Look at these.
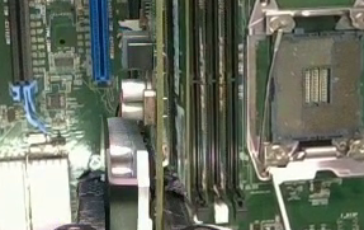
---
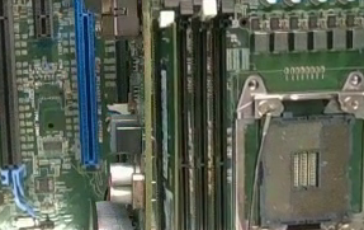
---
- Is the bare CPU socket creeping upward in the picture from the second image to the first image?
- yes
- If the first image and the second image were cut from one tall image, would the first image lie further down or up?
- down
